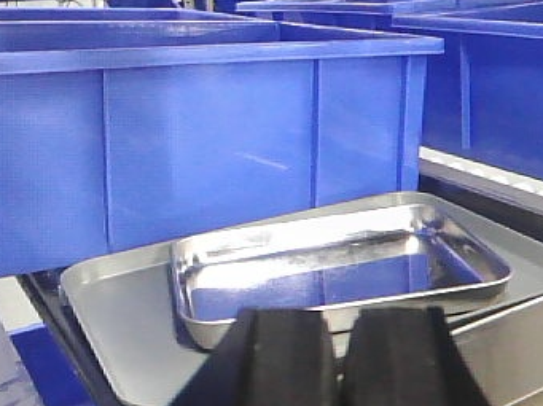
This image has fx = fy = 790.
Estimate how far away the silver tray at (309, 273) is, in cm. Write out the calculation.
True size ≈ 24.7 cm
Edge pixels: (173, 295), (486, 245)
Size in pixels = √((486 − 173)² + (295 − 245)²) = 317 px
Distance from the camera = focal length × true size ÷ size in pixels = 790 × 24.7 ÷ 317 = 61.6 cm
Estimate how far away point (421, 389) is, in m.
0.093
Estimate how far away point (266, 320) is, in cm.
11.0
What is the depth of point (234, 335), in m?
0.108
